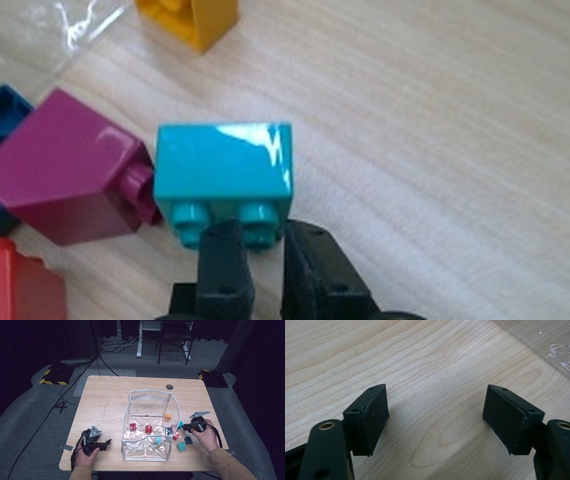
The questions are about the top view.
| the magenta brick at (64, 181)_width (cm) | 4.1 |
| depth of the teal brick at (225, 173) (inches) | 4.1 |
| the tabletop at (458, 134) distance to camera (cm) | 13.6 |
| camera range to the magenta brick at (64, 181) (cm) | 10.3 |
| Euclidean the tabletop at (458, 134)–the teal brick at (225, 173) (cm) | 8.0 |
